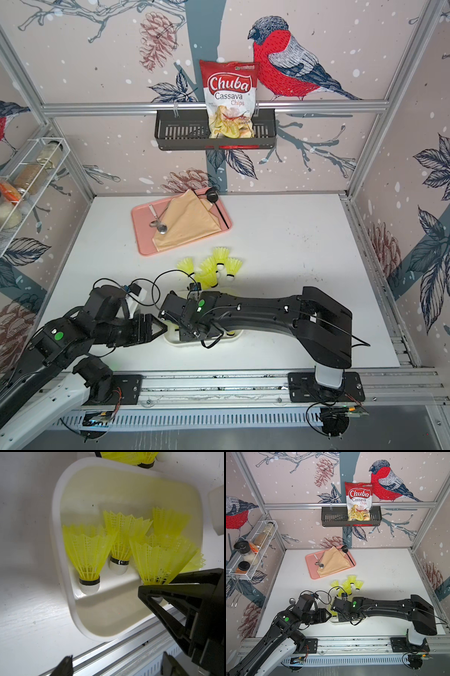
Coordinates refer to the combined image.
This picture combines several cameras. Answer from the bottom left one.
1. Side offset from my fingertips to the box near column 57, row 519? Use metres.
0.046 metres left
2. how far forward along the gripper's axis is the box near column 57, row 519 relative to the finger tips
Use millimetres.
about 53 millimetres
